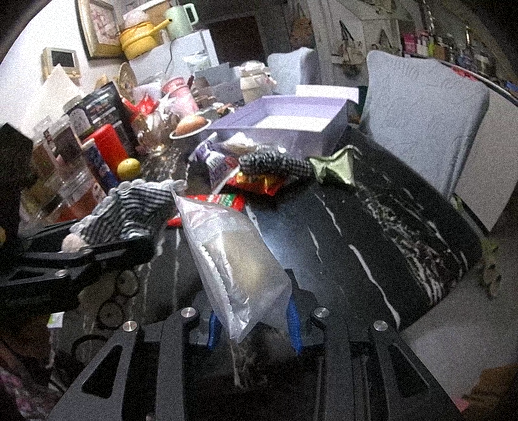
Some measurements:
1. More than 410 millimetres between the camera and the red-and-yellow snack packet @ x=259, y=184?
Nope
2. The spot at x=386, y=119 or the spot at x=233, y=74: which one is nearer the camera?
The spot at x=386, y=119
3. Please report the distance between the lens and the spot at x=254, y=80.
497 millimetres
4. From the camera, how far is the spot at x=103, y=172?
343 millimetres
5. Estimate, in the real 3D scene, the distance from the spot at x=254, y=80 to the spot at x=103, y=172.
485 millimetres
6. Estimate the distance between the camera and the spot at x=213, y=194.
273 millimetres
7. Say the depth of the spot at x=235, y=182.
248 millimetres
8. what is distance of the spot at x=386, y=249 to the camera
163 millimetres
